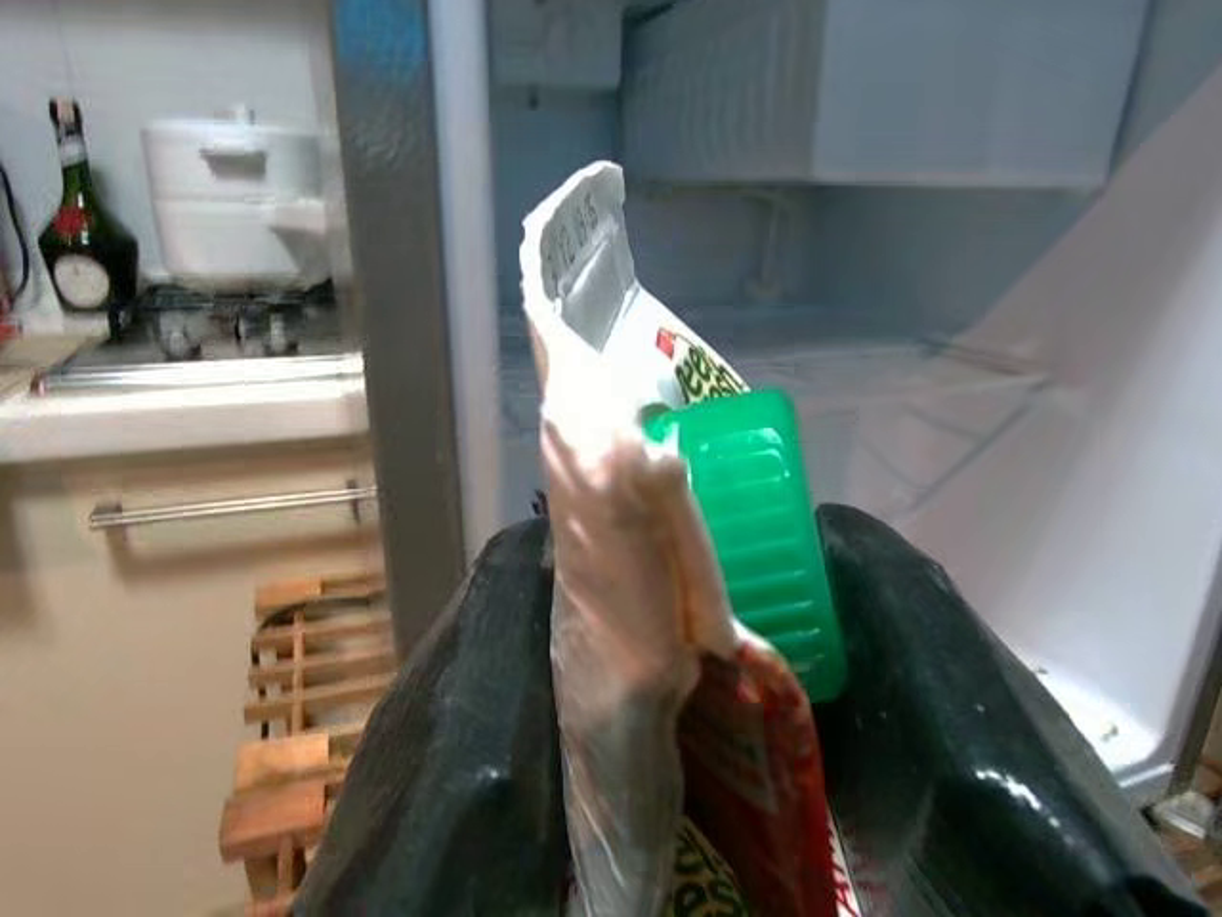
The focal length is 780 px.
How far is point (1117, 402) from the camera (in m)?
0.40
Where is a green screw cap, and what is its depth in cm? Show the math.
Location: (739, 444)
Endpoints: (714, 400), (777, 651)
Apparent size = √((777 − 714)² + (651 − 400)²) = 259 px
True size ≈ 2.3 cm
Depth = focal length × true size / apparent size = 780 × 2.3 / 259 = 6.9 cm
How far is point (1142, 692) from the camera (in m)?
0.41
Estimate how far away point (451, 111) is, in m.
0.18
